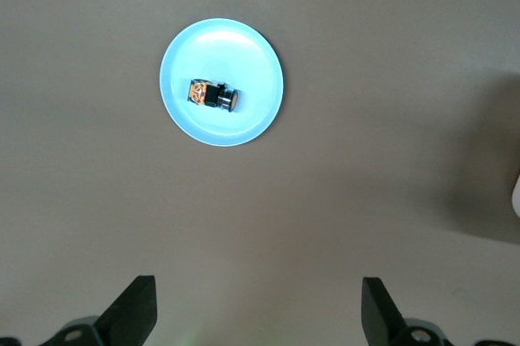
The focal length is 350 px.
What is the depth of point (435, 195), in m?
0.555
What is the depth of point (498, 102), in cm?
50.7
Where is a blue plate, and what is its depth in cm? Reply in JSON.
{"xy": [225, 51], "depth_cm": 51.1}
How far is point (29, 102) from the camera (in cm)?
56.7
